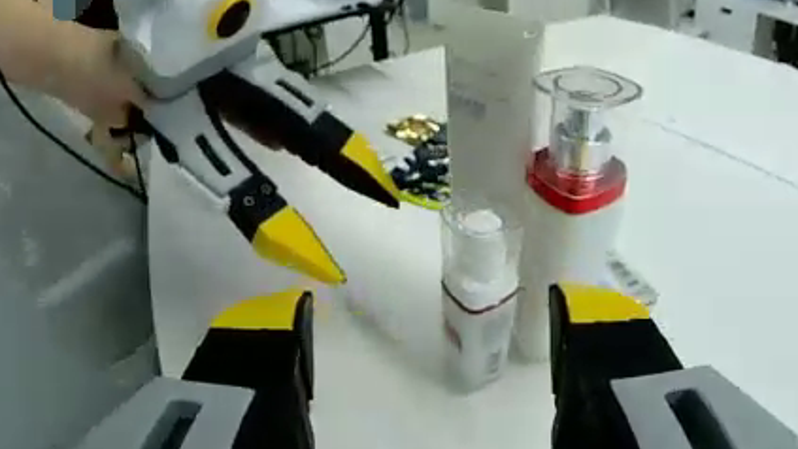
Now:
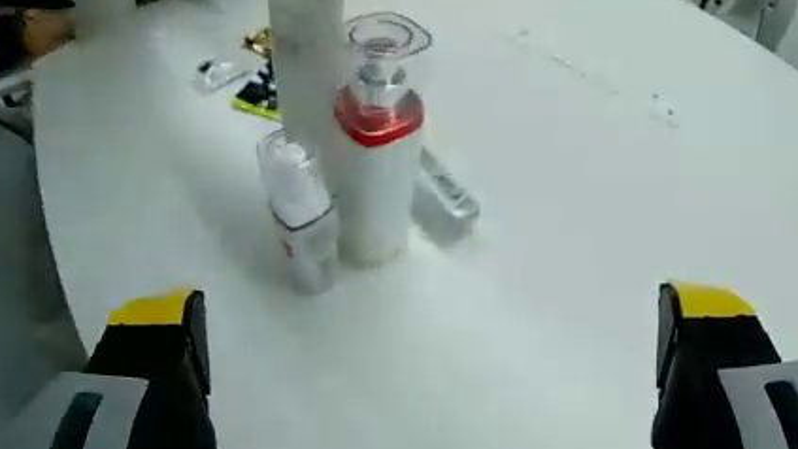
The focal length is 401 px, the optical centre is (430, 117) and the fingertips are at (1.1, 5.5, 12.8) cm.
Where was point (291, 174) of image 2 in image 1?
[480, 246]
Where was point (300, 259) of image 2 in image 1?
[470, 349]
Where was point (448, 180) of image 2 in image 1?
[623, 266]
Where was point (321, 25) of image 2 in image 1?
[514, 79]
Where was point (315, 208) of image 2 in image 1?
[501, 288]
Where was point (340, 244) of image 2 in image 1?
[513, 336]
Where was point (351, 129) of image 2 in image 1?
[552, 192]
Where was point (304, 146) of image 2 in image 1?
[498, 213]
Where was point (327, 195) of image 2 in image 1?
[516, 273]
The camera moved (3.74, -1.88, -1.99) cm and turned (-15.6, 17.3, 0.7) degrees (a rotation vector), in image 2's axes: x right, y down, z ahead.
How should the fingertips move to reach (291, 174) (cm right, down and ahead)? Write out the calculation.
Same point in image 1: (480, 246)
Lens distortion: too large to triangulate
Depth ~ 17.4 cm
Right of the camera ~ -6.4 cm
Down from the camera ~ 2.6 cm
From the fingertips = (right, down, depth) - fingertips = (-6.4, 2.6, 17.4) - (1.1, 5.5, 12.8) = (-7.5, -2.9, 4.6) cm
Is that point where the fingertips would close? no
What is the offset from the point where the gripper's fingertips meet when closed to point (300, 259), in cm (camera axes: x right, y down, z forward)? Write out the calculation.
Same point in image 1: (470, 349)
Lens distortion: too large to triangulate
Depth ~ 20.5 cm
Right of the camera ~ -7.2 cm
Down from the camera ~ 7.9 cm
From the fingertips = (right, down, depth) - fingertips = (-7.2, 7.9, 20.5) - (1.1, 5.5, 12.8) = (-8.3, 2.4, 7.7) cm
Is that point where the fingertips would close? no
